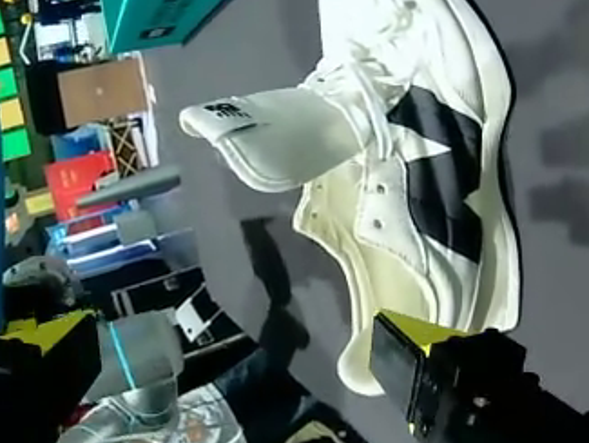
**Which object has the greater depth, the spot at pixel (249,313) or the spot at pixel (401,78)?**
The spot at pixel (249,313).

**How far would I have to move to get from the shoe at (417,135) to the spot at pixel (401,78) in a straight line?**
1.2 inches.

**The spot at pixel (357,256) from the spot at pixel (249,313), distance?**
22.2 inches.

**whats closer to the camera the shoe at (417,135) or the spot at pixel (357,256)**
The shoe at (417,135).

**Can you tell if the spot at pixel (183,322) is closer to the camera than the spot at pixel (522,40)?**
No.

